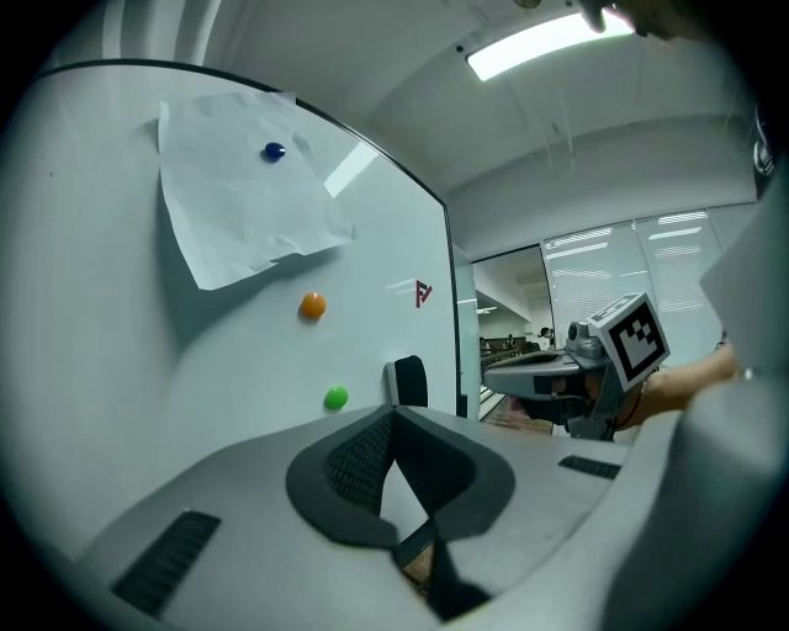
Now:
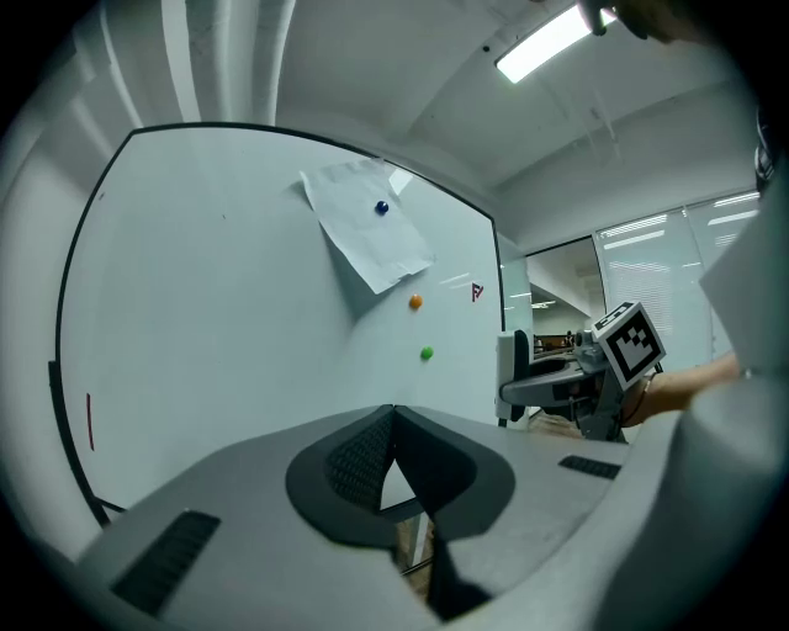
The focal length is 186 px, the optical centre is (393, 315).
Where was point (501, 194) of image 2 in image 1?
[453, 198]
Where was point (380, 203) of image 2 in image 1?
[271, 146]
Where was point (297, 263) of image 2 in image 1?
[110, 238]
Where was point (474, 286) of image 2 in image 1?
[419, 285]
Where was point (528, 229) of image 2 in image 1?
[476, 236]
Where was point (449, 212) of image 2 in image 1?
[388, 181]
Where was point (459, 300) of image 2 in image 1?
[395, 304]
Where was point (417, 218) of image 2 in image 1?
[334, 177]
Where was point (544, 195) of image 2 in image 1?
[495, 203]
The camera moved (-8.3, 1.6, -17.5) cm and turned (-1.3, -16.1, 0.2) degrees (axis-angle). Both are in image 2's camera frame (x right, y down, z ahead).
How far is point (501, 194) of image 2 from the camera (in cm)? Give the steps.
Match in image 1: (453, 198)
Lens distortion: too large to triangulate
Depth by eye ≈ 222.8 cm
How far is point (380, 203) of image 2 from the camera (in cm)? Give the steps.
Match in image 1: (271, 146)
Lens distortion: too large to triangulate
Depth by eye ≈ 38.4 cm
